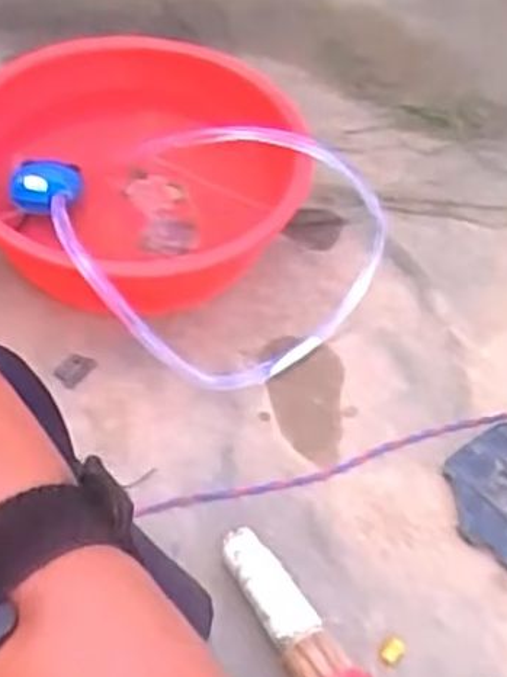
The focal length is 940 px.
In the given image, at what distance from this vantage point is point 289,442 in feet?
3.02

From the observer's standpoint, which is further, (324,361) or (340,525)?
(324,361)

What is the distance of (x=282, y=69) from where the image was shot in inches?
50.98

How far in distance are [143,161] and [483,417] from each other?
0.47 meters

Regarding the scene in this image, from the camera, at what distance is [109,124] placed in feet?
3.64

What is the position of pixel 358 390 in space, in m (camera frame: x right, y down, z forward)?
(0.106, 0.052, 0.954)

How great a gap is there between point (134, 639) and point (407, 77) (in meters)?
1.13

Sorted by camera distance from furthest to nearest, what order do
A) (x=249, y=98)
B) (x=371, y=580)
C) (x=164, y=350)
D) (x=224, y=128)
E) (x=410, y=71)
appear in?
1. (x=410, y=71)
2. (x=249, y=98)
3. (x=224, y=128)
4. (x=164, y=350)
5. (x=371, y=580)

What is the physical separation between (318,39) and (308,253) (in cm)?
39.8

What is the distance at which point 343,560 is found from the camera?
83.5cm

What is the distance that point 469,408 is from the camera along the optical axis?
3.133 feet

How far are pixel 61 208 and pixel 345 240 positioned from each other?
32.0cm

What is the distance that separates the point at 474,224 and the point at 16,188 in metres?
0.52

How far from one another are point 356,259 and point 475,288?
0.441ft

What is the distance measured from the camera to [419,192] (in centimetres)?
112.1

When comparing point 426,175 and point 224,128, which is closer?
point 224,128

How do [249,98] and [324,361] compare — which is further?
[249,98]

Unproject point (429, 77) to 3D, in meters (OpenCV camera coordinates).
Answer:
(0.230, -0.343, 1.241)

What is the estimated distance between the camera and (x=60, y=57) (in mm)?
1081

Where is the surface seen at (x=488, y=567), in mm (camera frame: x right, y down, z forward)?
(208, 202, 836)

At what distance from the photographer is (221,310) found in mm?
1024

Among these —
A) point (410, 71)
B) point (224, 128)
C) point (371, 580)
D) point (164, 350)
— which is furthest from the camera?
point (410, 71)

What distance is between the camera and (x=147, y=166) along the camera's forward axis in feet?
3.52
